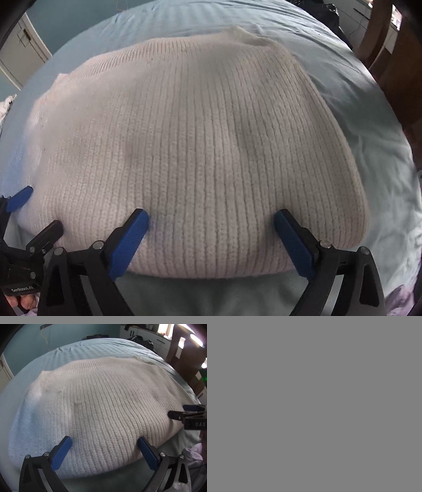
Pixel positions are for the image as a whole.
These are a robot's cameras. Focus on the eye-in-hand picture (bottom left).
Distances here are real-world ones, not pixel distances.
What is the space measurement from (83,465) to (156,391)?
184 millimetres

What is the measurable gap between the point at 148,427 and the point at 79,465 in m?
0.106

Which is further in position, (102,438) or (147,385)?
(147,385)

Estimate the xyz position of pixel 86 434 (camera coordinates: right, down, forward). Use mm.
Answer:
(-24, 27, 99)

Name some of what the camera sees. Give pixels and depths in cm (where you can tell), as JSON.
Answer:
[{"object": "cream ribbed knit", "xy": [106, 404], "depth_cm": 11.8}, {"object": "teal wall", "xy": [32, 338]}, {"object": "pale blue bed", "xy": [90, 348], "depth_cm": 36.3}]

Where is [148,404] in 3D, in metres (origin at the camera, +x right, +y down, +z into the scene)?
(0.074, -0.015, 0.121)

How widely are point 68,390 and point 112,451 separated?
131 millimetres

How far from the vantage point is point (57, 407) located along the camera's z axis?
0.119 m

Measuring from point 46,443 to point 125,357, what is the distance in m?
0.435

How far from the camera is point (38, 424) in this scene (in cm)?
10.1

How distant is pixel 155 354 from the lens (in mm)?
489

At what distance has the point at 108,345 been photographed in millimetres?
421

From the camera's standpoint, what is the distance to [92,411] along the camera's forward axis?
0.114m

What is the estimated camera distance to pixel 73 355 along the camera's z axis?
0.314 m

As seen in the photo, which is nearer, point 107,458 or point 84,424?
point 107,458

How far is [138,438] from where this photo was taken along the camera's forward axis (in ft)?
0.319

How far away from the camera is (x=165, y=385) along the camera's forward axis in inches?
6.04

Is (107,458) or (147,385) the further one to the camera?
(147,385)
